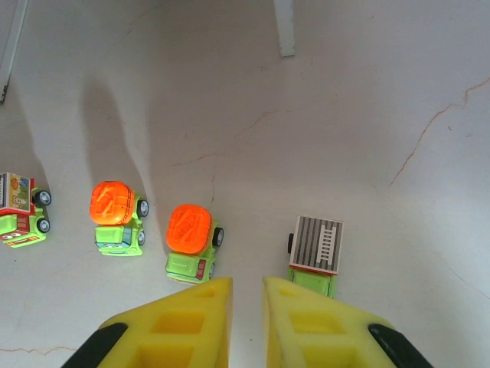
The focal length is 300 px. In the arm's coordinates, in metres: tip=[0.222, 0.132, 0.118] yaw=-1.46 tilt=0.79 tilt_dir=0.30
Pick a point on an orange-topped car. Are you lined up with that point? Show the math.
Orange-topped car: at (194, 235)
Going straight down, the gripper lands at: (277, 285)
Offset right in the picture ≈ -0.045 m
Offset up in the picture ≈ 0.028 m
Picture right, in the arm's axes = (cos(yaw), sin(yaw)) = (cos(-1.46), sin(-1.46)) = (0.111, -0.994)
Picture up, in the arm's axes = (-sin(yaw), cos(yaw)) = (0.994, 0.111)
Move = offset right × picture right + offset up × picture up = -0.045 × (0.111, -0.994) + 0.028 × (0.994, 0.111) = (0.023, 0.048) m
Goal = tip + move = (0.222, 0.132) + (0.023, 0.048) = (0.245, 0.180) m
Distance to move = √(0.023² + 0.048²) = 0.053 m
Lined up (within 0.02 m)? 0.053 ≥ 0.02, so no
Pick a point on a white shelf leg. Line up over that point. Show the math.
White shelf leg: at (286, 38)
Going straight down, the gripper lands at: (277, 285)
Offset right in the picture ≈ 0.014 m
Offset up in the picture ≈ 0.173 m
Picture right, in the arm's axes = (cos(yaw), sin(yaw)) = (cos(-1.46), sin(-1.46)) = (0.111, -0.994)
Picture up, in the arm's axes = (-sin(yaw), cos(yaw)) = (0.994, 0.111)
Move = offset right × picture right + offset up × picture up = 0.014 × (0.111, -0.994) + 0.173 × (0.994, 0.111) = (0.174, 0.005) m
Goal = tip + move = (0.222, 0.132) + (0.174, 0.005) = (0.396, 0.137) m
Distance to move = √(0.174² + 0.005²) = 0.174 m
Lined up already (within 0.02 m)? 0.174 ≥ 0.02, so no
